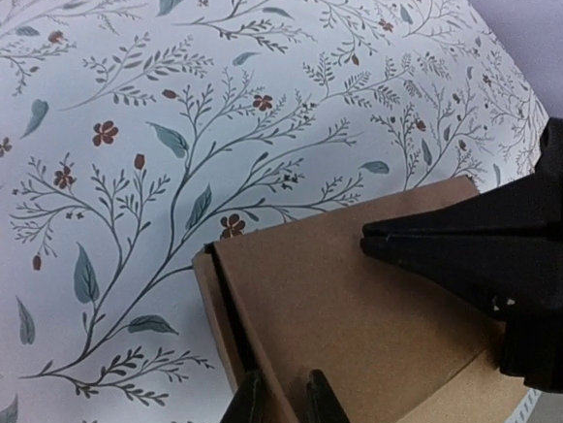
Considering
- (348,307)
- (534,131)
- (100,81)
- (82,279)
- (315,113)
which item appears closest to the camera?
(348,307)

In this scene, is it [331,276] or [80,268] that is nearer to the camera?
[331,276]

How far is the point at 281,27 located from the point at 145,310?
8.94 inches

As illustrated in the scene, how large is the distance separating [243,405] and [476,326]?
0.113 meters

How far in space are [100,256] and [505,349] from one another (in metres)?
0.207

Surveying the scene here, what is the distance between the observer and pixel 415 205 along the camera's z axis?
0.161 meters

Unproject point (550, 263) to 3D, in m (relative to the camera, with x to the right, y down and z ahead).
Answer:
(0.083, 0.016, 0.078)

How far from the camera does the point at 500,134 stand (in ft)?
1.041

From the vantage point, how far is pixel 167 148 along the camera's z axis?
186mm

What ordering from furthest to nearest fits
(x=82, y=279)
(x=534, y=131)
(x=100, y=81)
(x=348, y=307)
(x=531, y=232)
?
(x=534, y=131), (x=100, y=81), (x=82, y=279), (x=348, y=307), (x=531, y=232)

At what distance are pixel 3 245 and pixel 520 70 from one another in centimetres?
65.8

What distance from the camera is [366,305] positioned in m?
0.126

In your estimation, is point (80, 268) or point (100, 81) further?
point (100, 81)

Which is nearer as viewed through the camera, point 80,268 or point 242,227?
point 80,268

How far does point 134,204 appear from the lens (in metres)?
0.172

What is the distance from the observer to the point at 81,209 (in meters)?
0.161

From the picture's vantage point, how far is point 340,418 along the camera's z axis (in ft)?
0.223

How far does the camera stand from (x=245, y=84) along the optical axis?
8.43 inches

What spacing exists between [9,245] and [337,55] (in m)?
0.271

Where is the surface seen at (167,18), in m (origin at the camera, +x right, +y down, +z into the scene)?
(-0.084, -0.142, 0.206)

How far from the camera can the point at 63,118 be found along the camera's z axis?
166 mm

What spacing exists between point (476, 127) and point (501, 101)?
3.89 inches

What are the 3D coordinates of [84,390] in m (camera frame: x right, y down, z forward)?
(-0.106, 0.096, 0.138)
